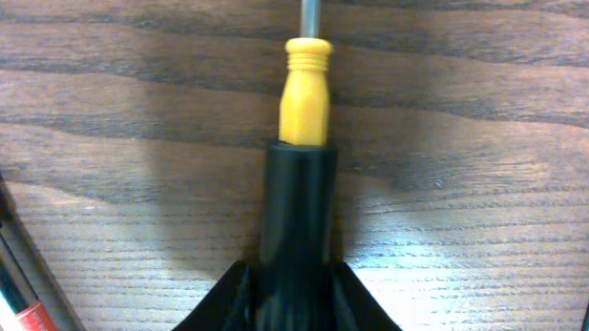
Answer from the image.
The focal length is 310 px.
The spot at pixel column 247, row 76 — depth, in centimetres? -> Around 8 cm.
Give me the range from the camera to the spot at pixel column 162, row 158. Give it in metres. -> Around 0.09 m.
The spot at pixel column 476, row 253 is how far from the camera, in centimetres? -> Around 9 cm.
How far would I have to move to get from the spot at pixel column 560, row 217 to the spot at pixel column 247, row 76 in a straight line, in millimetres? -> Around 100 mm.
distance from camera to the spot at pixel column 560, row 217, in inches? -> Around 4 in.
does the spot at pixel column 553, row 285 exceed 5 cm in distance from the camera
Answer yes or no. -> Yes.
